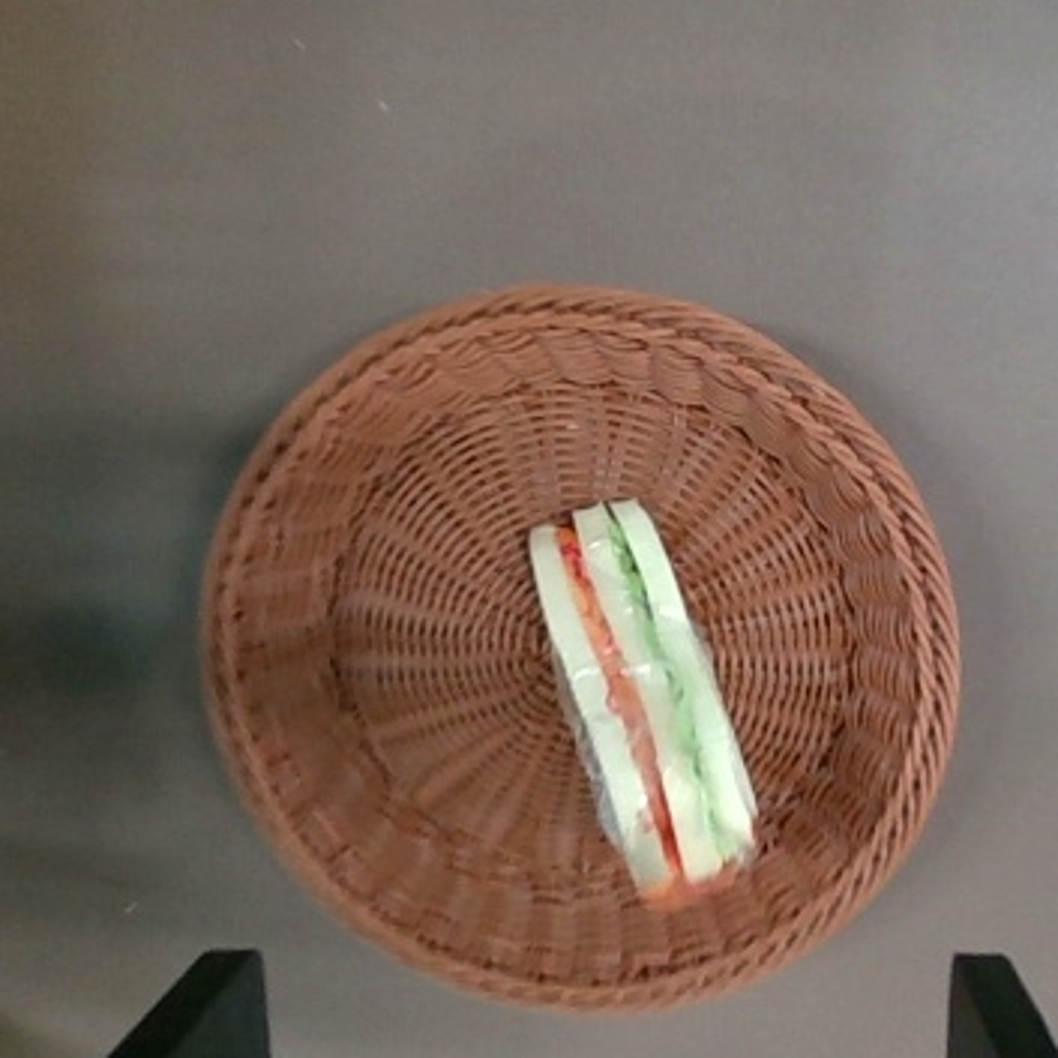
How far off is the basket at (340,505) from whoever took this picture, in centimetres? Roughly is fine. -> 47 cm.
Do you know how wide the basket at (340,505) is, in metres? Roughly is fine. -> 0.29 m.
